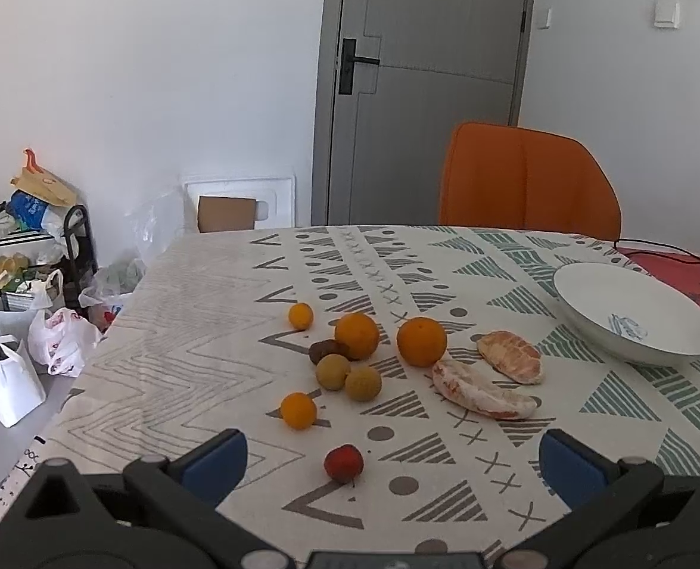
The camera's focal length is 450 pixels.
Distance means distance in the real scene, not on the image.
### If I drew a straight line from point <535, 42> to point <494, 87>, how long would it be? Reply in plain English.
About 29 cm.

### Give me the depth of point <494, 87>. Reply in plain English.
About 175 cm.

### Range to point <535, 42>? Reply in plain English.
Close to 160 cm.

